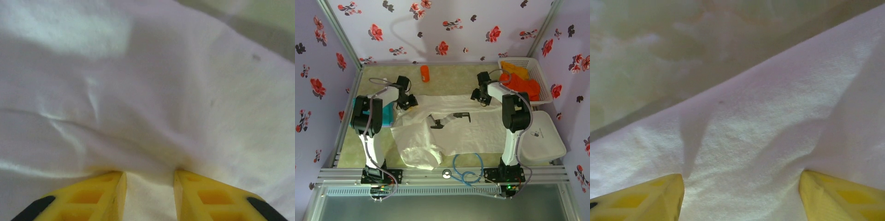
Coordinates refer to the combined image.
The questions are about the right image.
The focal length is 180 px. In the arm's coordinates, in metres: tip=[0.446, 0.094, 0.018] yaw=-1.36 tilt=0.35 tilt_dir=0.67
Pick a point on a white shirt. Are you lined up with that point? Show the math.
White shirt: pixel (774, 133)
Where the gripper would land: (743, 176)
Gap right in the image ≈ 0.016 m
Gap up in the image ≈ 0.024 m
Image right, in the arm's axes = (cos(yaw), sin(yaw)) = (cos(-1.36), sin(-1.36)) = (0.209, -0.978)
Image up, in the arm's axes = (-sin(yaw), cos(yaw)) = (0.978, 0.209)
Move = gap right × image right + gap up × image up = 0.016 × (0.209, -0.978) + 0.024 × (0.978, 0.209) = (0.027, -0.011) m
Goal = tip + move = (0.446, 0.094) + (0.027, -0.011) = (0.473, 0.083) m
Distance to move = √(0.027² + (-0.011)²) = 0.029 m
Lined up (within 0.02 m)? 0.029 ≥ 0.02, so no
